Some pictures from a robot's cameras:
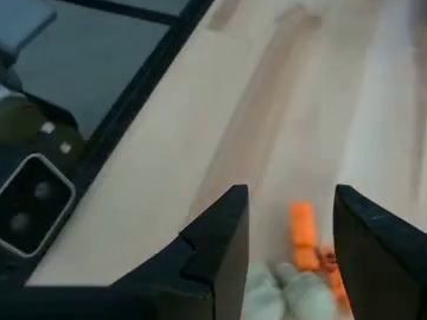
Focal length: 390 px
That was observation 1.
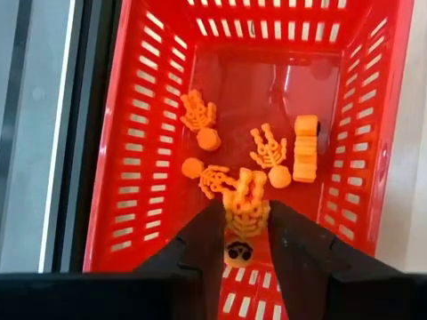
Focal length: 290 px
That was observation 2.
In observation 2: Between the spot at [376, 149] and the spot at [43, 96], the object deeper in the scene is the spot at [43, 96].
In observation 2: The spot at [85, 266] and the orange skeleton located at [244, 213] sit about eight centimetres from each other.
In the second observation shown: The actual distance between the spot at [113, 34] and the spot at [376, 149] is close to seventeen centimetres.
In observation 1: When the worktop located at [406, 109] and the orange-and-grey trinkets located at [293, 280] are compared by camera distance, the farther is the worktop.
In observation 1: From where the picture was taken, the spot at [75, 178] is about twenty-four centimetres away.
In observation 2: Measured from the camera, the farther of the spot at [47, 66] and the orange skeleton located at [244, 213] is the spot at [47, 66].
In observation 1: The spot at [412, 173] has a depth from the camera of twenty-two centimetres.
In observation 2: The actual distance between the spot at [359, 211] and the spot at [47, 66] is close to one hundred fifteen centimetres.
